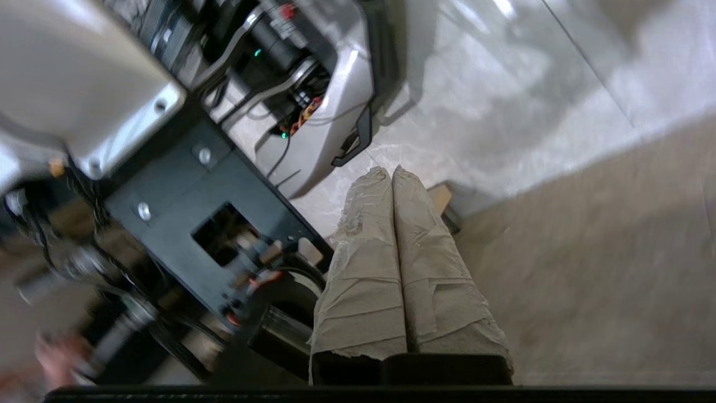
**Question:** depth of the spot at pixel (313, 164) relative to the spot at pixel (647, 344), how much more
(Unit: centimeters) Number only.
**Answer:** 42.3

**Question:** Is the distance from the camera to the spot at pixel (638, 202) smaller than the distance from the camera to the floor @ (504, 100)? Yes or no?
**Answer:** yes

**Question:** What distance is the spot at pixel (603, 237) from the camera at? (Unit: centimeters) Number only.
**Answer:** 61.2

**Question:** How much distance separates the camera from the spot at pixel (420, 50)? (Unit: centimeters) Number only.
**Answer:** 84.6

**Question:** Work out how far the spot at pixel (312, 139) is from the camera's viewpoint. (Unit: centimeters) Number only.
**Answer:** 80.0

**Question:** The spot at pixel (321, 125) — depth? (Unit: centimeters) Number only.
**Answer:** 77.0

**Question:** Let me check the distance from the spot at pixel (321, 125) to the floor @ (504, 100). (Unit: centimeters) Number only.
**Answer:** 41.8

